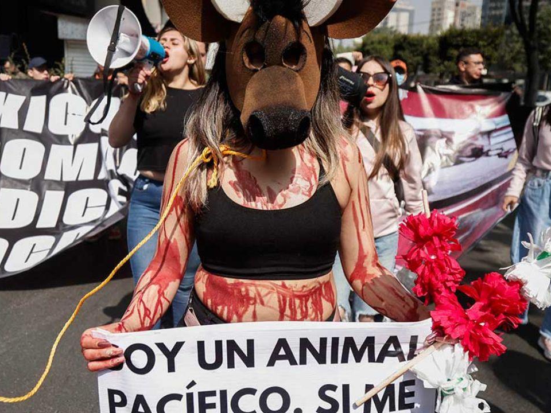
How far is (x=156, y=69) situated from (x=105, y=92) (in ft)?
1.23

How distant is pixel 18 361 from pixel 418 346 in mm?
2898

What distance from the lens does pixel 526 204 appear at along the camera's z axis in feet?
12.9

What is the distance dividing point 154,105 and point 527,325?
131 inches

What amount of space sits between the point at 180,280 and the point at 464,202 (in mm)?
4047

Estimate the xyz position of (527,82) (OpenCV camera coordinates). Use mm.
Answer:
(8218, -4033, 17876)

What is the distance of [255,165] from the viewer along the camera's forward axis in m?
1.58

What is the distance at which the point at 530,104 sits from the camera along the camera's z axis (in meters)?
16.7

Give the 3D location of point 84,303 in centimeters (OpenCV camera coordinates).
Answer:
(-156, 80, 441)

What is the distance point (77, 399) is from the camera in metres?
3.04

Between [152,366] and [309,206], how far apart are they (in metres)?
0.61

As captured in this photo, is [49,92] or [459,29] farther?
[459,29]

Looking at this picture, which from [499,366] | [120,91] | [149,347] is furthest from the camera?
[120,91]

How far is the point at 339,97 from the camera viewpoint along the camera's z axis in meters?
1.71

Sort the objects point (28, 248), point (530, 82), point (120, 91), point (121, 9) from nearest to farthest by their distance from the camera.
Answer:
1. point (121, 9)
2. point (28, 248)
3. point (120, 91)
4. point (530, 82)

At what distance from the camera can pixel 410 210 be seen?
3.51 m

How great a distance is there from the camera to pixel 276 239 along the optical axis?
4.91 feet

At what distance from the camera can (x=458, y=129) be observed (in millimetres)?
5240

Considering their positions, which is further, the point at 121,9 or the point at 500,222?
the point at 500,222

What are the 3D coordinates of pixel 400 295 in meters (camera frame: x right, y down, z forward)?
(0.36, 0.26, 1.58)

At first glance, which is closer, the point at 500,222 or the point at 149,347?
the point at 149,347

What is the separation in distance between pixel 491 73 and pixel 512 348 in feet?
187

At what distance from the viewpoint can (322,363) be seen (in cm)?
150
